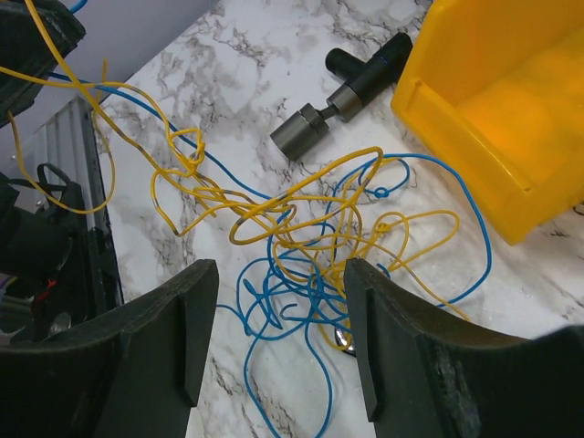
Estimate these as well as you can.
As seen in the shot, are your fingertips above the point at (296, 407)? Yes.
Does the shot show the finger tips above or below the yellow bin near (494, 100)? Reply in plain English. In the shot, the finger tips are below the yellow bin near (494, 100).
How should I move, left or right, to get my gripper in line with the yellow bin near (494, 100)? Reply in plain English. To center on the yellow bin near (494, 100), the arm must translate right.
